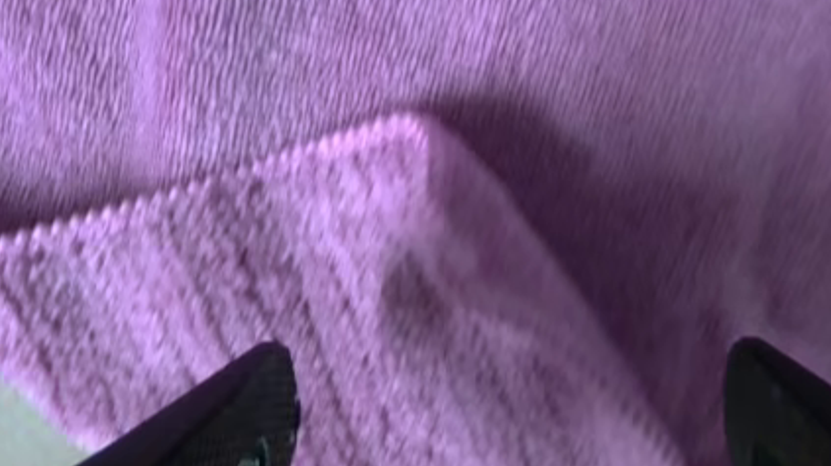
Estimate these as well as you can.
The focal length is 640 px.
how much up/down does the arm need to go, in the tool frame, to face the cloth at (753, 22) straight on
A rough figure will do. up 48 mm
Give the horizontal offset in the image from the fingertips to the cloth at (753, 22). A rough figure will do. right 40 mm
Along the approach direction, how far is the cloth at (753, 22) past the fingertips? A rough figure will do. 29 mm
